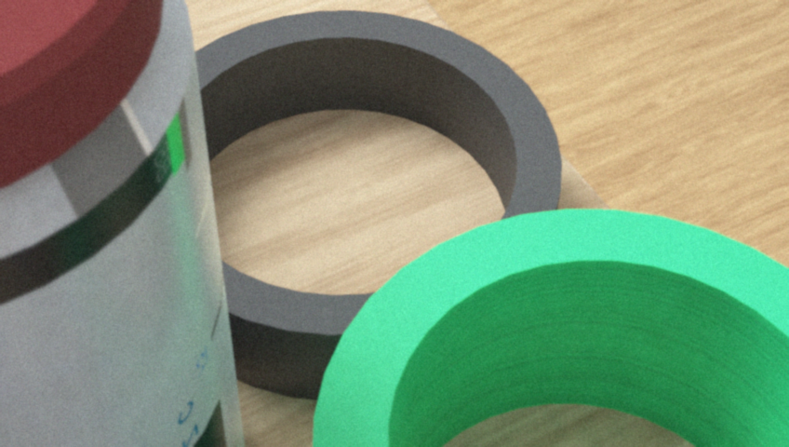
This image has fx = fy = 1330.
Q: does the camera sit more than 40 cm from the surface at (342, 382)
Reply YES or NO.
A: NO
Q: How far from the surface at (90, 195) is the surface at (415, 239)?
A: approx. 15.8 cm
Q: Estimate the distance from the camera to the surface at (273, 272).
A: approx. 29.7 cm
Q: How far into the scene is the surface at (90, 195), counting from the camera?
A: approx. 15.1 cm
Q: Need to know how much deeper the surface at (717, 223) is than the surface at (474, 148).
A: approx. 119.3 cm
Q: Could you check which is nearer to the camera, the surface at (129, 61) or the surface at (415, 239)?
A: the surface at (129, 61)
